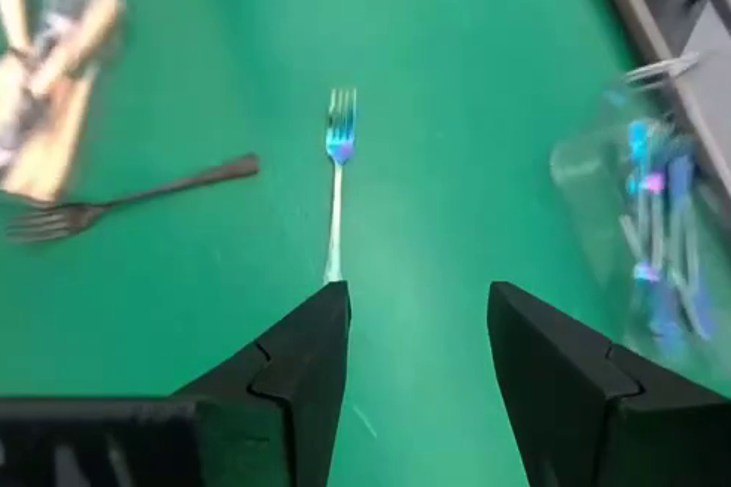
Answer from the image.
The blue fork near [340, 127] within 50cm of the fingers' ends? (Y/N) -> Y.
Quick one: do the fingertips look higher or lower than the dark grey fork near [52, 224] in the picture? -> Lower.
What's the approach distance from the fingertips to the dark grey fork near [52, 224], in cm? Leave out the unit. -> 28.3
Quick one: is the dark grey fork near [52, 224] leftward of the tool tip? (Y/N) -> Y.
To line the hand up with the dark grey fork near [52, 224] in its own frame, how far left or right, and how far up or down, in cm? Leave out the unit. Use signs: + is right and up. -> (-27.7, -8.9)
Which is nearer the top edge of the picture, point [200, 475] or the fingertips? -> The fingertips.
